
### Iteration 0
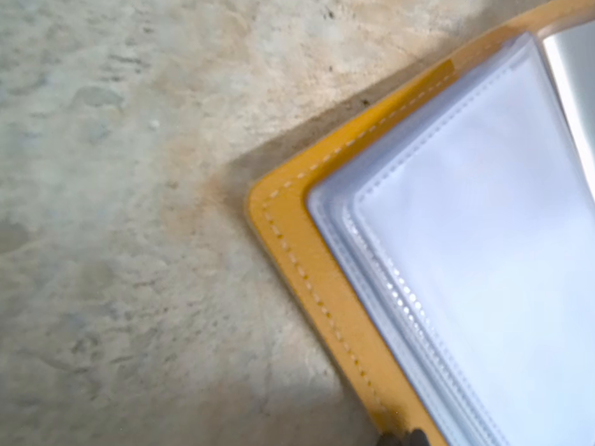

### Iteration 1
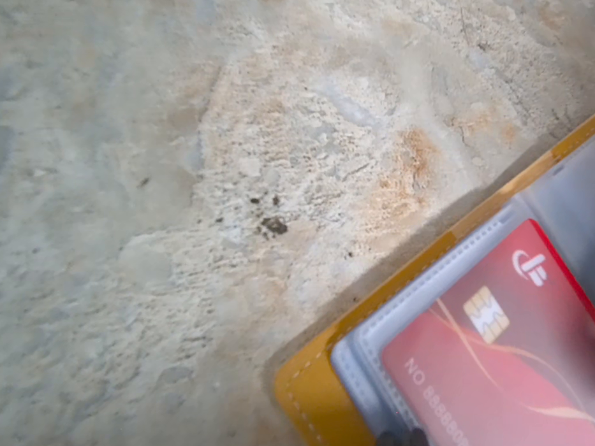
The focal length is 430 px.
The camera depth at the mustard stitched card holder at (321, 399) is 98 mm.
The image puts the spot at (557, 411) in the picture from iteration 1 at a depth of 94 mm.
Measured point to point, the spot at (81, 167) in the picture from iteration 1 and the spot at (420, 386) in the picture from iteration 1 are 87 mm apart.
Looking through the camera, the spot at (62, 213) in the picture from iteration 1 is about 104 mm away.
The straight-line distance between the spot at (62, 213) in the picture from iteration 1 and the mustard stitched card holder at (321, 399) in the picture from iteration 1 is 66 mm.
